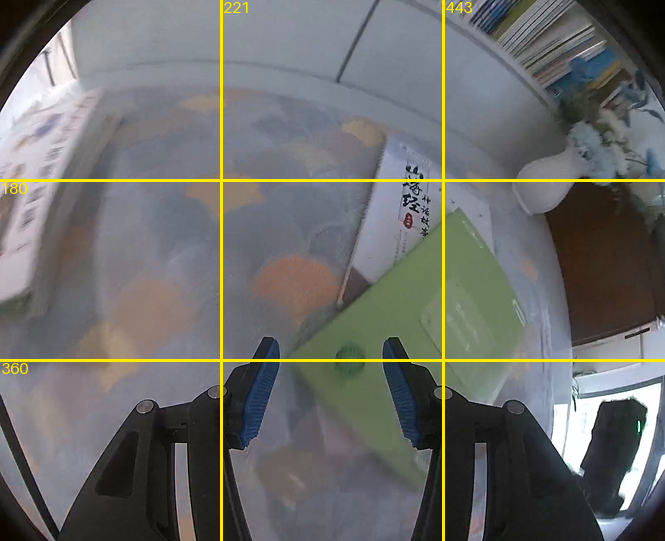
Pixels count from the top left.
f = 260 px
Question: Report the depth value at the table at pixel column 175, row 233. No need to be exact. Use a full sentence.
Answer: The table at pixel column 175, row 233 is at a depth of 13 cm.

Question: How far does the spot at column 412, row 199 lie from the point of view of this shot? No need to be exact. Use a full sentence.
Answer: The distance between the lens and the spot at column 412, row 199 is 20 cm.

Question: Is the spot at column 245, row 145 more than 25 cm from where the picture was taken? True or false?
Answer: false

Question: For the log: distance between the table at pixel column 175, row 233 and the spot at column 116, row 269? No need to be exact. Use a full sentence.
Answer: A string stretched from the table at pixel column 175, row 233 to the spot at column 116, row 269 would measure 4 cm.

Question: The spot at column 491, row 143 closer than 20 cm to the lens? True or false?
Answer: false

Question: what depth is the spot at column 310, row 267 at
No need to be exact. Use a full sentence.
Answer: The depth of the spot at column 310, row 267 is 15 cm.

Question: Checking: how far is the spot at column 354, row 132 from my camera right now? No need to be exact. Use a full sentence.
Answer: From where the picture was taken, the spot at column 354, row 132 is about 21 cm away.

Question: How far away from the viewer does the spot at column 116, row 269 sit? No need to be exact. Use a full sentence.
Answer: Relative to the camera, the spot at column 116, row 269 sits at a depth of 11 cm.

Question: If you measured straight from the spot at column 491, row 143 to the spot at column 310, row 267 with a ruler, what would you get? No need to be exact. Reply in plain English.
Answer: Straight-line distance, the spot at column 491, row 143 to the spot at column 310, row 267: 40 cm.

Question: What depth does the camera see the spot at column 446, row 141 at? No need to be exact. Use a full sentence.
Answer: The distance between the lens and the spot at column 446, row 141 is 28 cm.

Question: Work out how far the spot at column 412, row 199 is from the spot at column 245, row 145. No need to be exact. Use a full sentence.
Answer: The direct distance between the spot at column 412, row 199 and the spot at column 245, row 145 works out to 14 cm.

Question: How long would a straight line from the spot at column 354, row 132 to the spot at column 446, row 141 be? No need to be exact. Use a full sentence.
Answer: Between the spot at column 354, row 132 and the spot at column 446, row 141, the distance is 15 cm.

